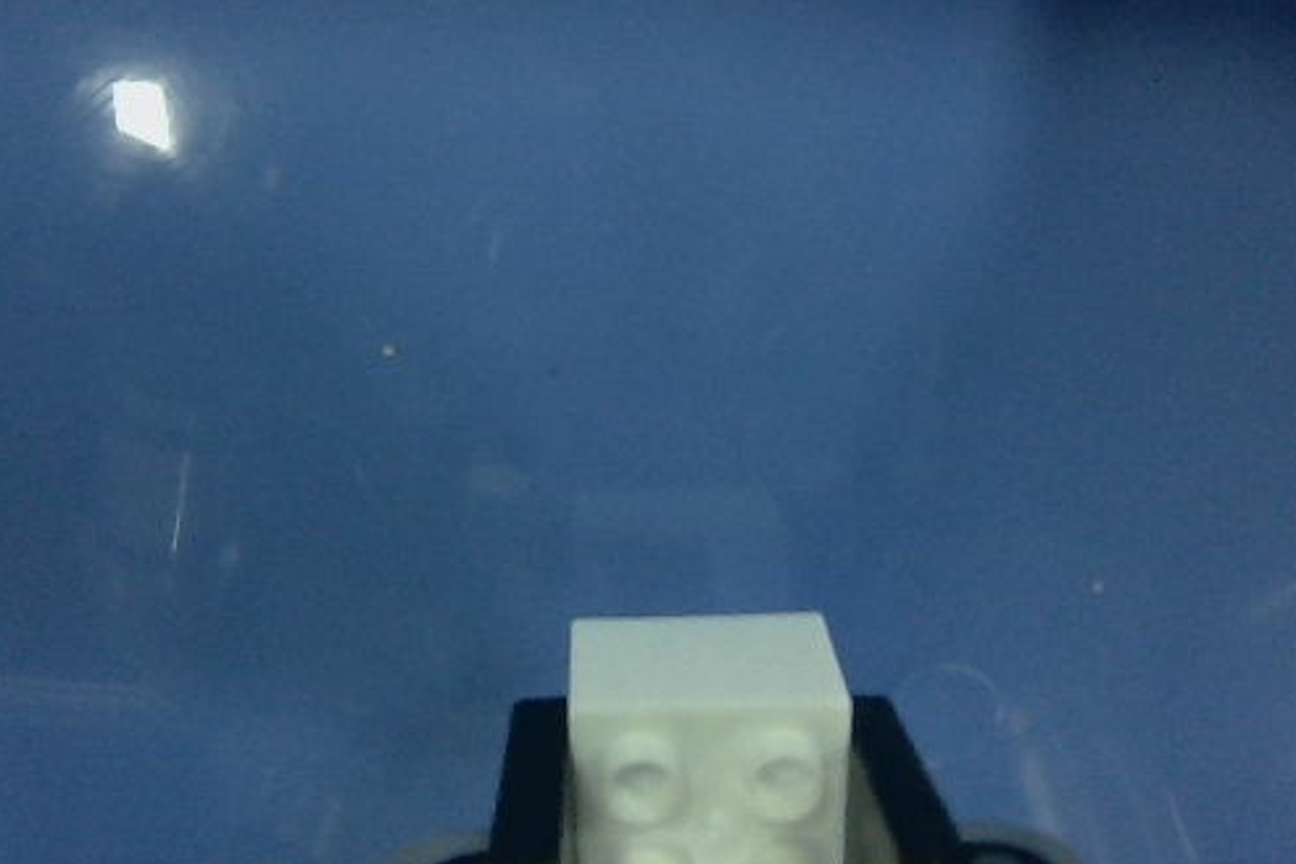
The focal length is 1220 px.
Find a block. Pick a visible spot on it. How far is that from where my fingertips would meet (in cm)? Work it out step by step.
Where the fingertips would meet: pixel (699, 775), depth ≈ 16.0 cm
Block: pixel (707, 720), depth ≈ 13.6 cm
Forward = object depth - fingertip depth = 13.6 - 16.0 = -2.4 cm
Right of the fingertips ≈ -0.1 cm
Down from the fingertips ≈ -1.5 cm
Total distance = √(forward² + right² + down²) = √((-2.4)² + (-0.1)² + (-1.5)²) = 2.8 cm
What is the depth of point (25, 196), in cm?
15.3
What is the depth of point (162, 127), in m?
0.152
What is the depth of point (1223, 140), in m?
0.155
